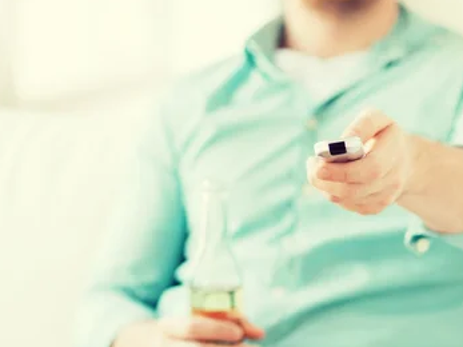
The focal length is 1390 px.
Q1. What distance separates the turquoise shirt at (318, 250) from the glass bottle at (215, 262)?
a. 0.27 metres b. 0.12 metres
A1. b.

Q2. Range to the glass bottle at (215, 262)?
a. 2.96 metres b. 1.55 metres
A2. b.

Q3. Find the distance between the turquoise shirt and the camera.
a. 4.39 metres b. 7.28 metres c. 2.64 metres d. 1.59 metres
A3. d.

